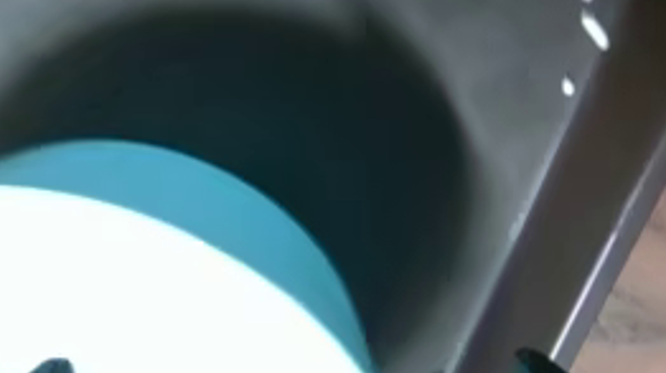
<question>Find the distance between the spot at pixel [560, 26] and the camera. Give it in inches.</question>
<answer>The depth is 5.7 inches.</answer>
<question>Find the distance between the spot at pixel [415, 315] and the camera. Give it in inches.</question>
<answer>The depth is 6.8 inches.</answer>
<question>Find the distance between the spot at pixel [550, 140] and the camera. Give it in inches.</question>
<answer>The depth is 6.1 inches.</answer>
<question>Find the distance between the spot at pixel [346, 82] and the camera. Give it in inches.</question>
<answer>The depth is 6.0 inches.</answer>
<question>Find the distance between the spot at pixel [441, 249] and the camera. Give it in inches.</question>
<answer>The depth is 6.6 inches.</answer>
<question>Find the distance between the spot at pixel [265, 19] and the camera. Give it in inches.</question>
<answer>The depth is 5.9 inches.</answer>
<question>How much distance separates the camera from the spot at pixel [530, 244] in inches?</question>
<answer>Maybe 6.4 inches.</answer>
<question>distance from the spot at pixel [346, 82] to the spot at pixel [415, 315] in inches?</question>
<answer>About 2.1 inches, straight-line.</answer>
